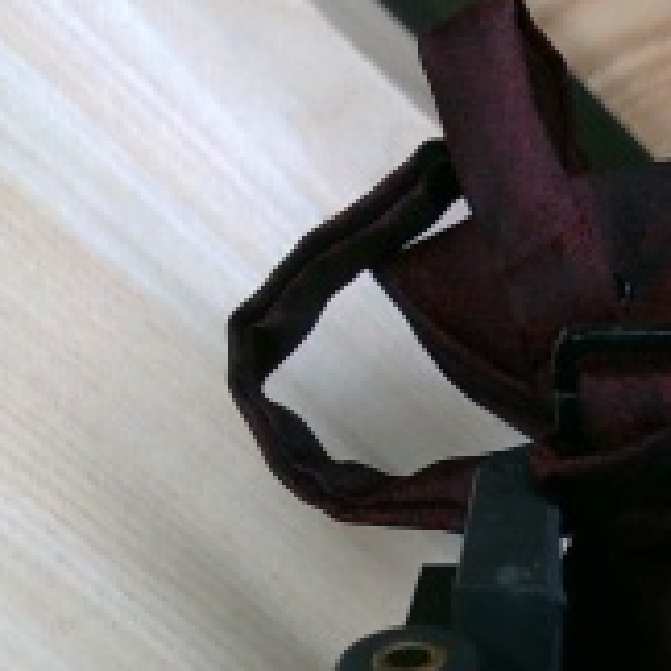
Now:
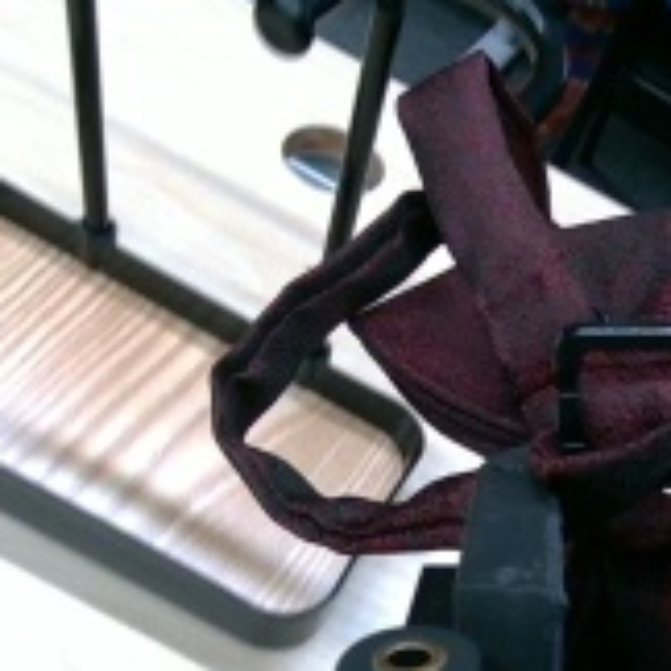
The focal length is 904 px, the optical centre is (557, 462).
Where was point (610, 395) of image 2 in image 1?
moved
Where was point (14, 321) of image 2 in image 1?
out of view
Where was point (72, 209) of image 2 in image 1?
out of view
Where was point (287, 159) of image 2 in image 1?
out of view
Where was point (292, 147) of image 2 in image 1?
out of view
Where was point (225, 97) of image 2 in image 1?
out of view
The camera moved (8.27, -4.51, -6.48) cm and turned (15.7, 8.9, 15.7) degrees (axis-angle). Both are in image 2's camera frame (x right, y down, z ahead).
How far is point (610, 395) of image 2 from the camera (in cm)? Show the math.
Match in image 1: it moved, so can't triangulate
Estimated depth: about 9.5 cm
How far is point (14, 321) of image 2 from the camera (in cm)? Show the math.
Match in image 1: out of view, so can't triangulate
Estimated depth: about 31.8 cm
